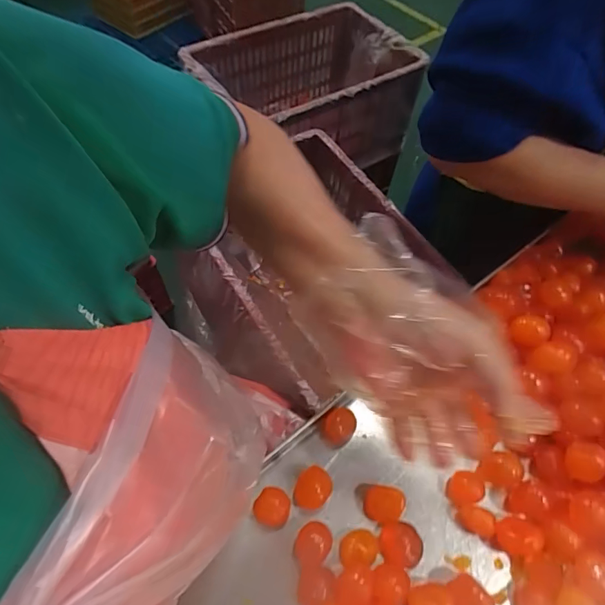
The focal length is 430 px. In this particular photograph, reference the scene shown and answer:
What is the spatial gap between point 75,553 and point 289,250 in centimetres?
19.9

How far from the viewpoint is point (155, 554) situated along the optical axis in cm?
21.3

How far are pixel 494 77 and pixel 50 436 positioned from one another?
0.435 meters

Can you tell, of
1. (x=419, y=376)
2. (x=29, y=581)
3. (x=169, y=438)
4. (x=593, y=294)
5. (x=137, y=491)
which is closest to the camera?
(x=29, y=581)

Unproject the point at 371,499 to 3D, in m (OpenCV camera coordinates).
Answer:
(0.058, 0.167, 0.367)

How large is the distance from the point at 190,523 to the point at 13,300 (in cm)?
14.5

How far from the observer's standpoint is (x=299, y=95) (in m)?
1.143

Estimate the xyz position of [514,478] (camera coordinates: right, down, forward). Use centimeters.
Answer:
(18.2, 15.1, 37.3)

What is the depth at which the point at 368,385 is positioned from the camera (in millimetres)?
281

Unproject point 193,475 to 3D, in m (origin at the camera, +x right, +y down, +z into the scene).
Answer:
(-0.061, 0.096, 0.242)

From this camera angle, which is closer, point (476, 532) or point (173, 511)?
point (173, 511)

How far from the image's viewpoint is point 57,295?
0.636 ft

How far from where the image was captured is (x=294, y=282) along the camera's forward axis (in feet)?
0.976

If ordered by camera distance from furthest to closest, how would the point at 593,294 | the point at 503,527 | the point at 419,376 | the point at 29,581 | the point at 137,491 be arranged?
the point at 593,294 > the point at 503,527 > the point at 419,376 > the point at 137,491 > the point at 29,581

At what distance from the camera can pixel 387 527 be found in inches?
14.12

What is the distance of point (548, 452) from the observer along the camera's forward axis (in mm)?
384

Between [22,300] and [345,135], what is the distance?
936 mm

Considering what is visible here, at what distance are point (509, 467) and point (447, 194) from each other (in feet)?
1.312

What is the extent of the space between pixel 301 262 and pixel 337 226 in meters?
0.034

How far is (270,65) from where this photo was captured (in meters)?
1.037

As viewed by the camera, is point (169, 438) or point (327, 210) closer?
point (169, 438)

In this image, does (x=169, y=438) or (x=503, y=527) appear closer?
(x=169, y=438)

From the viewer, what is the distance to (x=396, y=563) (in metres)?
0.339
